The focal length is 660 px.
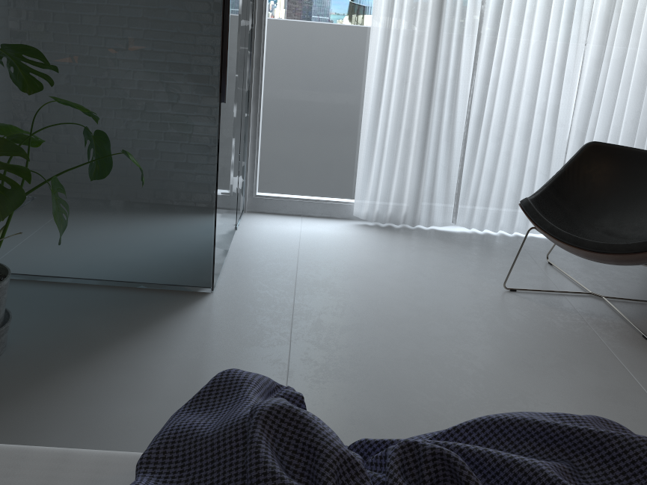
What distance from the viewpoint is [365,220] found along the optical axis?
13.3ft

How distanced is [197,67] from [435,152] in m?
1.72

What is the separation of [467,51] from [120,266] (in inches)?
87.0

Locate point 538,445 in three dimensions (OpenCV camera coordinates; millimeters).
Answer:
(341, 321, 1075)

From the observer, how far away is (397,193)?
156 inches

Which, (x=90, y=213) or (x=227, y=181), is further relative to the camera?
(x=227, y=181)

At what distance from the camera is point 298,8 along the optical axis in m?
3.70

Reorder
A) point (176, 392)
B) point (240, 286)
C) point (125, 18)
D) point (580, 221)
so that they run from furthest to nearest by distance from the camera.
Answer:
point (580, 221), point (240, 286), point (125, 18), point (176, 392)

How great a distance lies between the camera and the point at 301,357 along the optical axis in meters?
2.46

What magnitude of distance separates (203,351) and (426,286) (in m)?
1.19

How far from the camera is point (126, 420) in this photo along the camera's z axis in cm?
203

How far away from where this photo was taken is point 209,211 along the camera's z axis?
2798mm

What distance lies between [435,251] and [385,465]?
8.80 ft

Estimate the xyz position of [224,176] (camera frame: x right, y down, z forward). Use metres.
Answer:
(-0.45, -0.30, 2.98)

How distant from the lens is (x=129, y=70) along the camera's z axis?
8.52 ft

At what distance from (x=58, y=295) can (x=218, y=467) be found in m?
2.03

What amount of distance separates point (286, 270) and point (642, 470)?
2.34 metres

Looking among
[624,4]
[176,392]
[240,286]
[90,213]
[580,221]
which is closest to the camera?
[176,392]

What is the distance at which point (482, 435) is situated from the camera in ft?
3.64

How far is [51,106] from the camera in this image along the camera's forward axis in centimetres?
265

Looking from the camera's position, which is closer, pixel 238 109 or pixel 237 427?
pixel 237 427

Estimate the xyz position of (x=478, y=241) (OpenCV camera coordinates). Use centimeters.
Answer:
(91, -1, 388)
